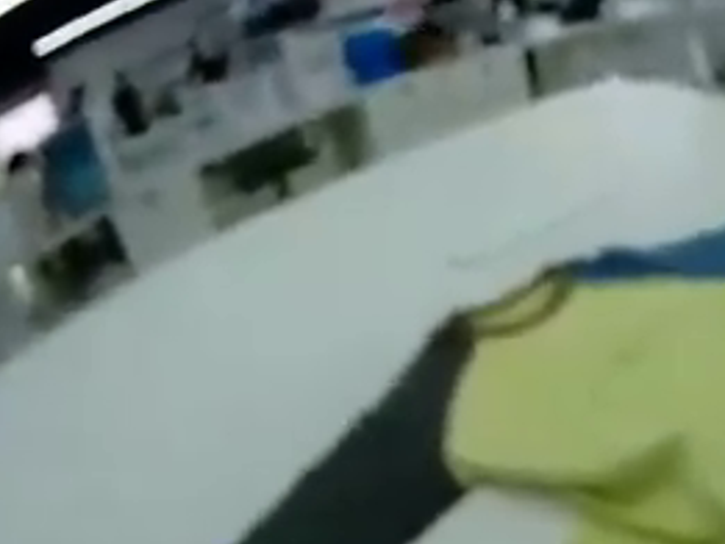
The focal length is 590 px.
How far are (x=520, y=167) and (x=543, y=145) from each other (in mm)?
110

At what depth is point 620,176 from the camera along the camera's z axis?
0.801 meters

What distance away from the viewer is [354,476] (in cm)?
45.3

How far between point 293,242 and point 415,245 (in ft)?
0.891

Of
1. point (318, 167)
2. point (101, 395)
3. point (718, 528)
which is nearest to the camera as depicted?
point (718, 528)

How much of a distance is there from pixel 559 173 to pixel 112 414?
2.431 feet

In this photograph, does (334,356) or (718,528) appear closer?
(718,528)

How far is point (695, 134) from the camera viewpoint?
0.875 meters

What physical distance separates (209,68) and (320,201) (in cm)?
553.1

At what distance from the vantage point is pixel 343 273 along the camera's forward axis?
2.653 feet

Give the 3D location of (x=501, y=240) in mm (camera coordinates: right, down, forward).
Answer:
(176, -41, 737)

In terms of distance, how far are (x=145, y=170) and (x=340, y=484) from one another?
232.7 cm

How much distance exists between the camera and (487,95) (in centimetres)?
265.1

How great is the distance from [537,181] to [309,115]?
183.2 cm

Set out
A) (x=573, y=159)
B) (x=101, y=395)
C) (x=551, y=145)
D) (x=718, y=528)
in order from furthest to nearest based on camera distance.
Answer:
1. (x=551, y=145)
2. (x=573, y=159)
3. (x=101, y=395)
4. (x=718, y=528)

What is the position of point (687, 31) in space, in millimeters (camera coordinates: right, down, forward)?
(1504, -1253, 2451)

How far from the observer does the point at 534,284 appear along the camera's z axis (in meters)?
0.601

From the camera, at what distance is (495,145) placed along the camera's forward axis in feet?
3.693

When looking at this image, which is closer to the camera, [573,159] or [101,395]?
[101,395]

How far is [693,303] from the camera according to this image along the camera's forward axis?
0.475m

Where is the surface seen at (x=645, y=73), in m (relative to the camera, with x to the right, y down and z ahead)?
(1.292, -0.996, 2.506)

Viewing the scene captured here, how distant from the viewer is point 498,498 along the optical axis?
0.380 metres
